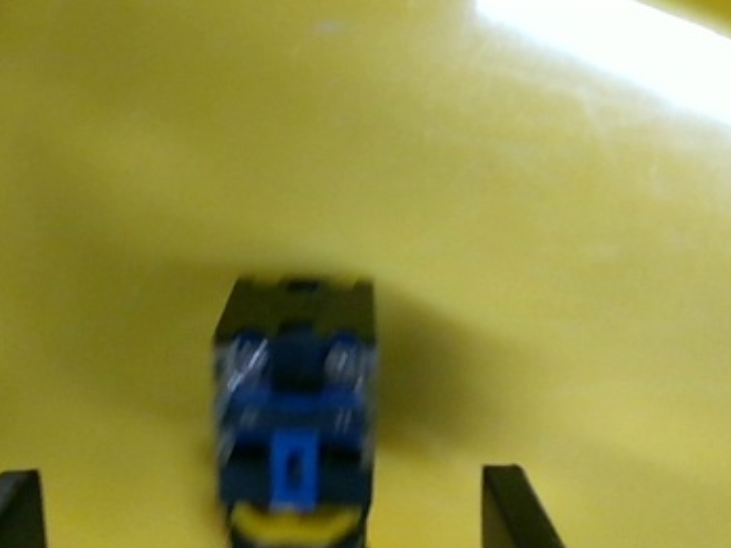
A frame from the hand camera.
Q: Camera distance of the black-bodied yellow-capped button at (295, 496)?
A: 0.152 m.
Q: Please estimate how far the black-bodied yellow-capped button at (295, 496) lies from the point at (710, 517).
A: 0.101 m.
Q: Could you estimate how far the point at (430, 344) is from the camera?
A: 0.180 m.
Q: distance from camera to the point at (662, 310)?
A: 0.177 m.
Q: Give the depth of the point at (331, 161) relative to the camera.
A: 0.167 m.
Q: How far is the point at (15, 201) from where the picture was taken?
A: 0.169 m.
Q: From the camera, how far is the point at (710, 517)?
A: 0.194 m.
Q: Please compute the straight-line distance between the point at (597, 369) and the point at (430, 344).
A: 0.036 m.
